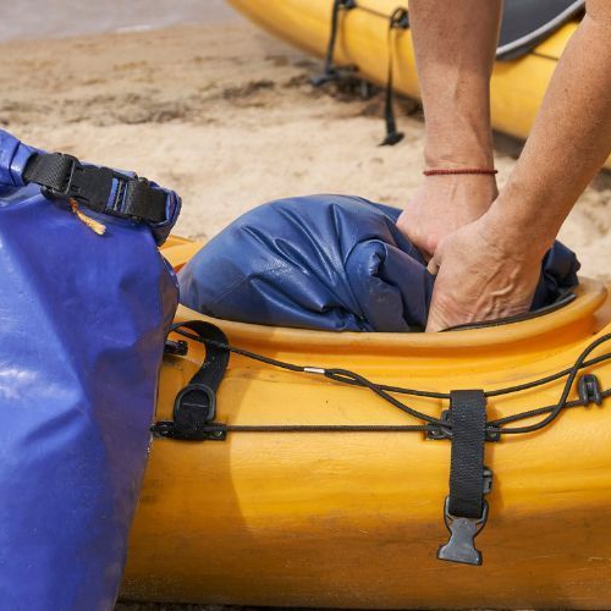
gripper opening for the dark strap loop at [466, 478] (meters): 0.04
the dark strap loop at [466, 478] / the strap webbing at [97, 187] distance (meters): 0.41
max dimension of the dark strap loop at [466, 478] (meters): 0.15
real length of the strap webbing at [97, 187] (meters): 0.13
